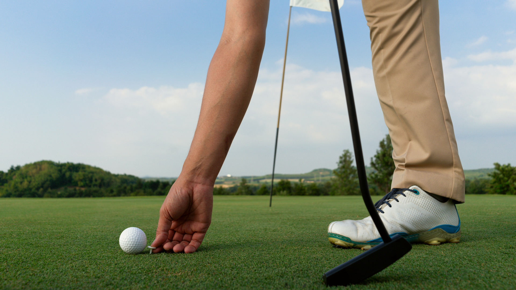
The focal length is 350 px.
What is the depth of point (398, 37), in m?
0.73
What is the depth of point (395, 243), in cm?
43.9
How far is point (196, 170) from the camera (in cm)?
58.4
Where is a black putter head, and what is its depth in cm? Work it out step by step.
Location: (368, 263)
Edges: (324, 283), (409, 243)
Size in the image = sqrt((409 - 324)**2 + (283 - 243)**2) = 94 px
Physical size ~ 11.2 cm
Distance = focal length * physical size / size in the image = 350 * 11.2 / 94 = 41.7 cm
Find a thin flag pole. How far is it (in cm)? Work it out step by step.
Location: (279, 113)
Edges: (270, 206), (290, 6)
Size in the image = sqrt((290 - 270)**2 + (206 - 6)**2) = 201 px
Physical size ~ 141.4 cm
Distance = focal length * physical size / size in the image = 350 * 141.4 / 201 = 246.2 cm
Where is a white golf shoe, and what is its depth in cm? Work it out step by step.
Location: (402, 221)
Edges: (328, 231), (458, 213)
Size in the image = sqrt((458 - 328)**2 + (231 - 213)**2) = 131 px
Physical size ~ 25.7 cm
Distance = focal length * physical size / size in the image = 350 * 25.7 / 131 = 68.7 cm
